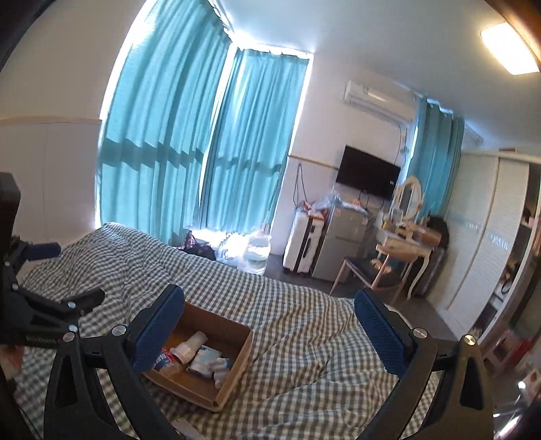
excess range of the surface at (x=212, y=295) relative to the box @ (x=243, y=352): 25.8 cm.
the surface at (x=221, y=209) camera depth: 251.8 cm.
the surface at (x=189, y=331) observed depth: 45.9 cm.
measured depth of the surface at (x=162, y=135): 131.3 cm.
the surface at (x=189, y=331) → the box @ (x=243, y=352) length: 19.4 cm.
